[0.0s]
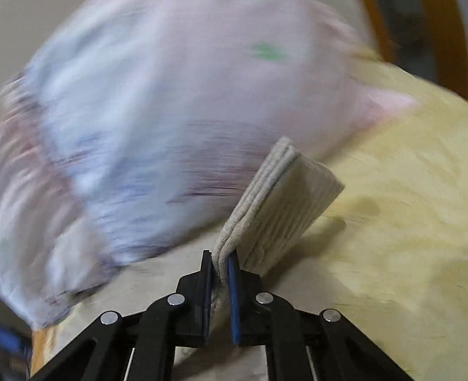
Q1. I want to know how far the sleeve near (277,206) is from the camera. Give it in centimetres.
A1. 11.6

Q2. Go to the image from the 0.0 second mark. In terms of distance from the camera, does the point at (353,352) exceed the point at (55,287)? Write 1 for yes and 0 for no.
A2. 0

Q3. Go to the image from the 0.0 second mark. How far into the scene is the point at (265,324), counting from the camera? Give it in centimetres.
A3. 6.5

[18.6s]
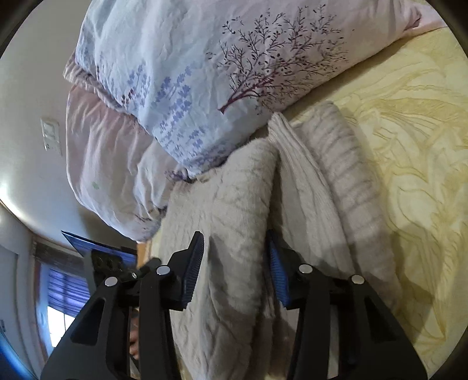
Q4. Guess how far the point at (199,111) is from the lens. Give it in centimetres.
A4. 17.6

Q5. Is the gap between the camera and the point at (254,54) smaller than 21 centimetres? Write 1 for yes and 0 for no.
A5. 1

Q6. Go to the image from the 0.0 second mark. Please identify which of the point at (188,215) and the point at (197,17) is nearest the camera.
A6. point at (197,17)

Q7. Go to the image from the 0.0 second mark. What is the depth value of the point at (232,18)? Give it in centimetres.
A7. 15.9

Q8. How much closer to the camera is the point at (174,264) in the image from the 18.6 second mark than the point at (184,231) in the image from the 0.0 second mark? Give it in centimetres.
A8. 16.5

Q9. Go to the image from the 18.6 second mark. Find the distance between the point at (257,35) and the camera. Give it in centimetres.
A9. 10.0

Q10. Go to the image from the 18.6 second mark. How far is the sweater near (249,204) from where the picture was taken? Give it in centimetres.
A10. 11.0

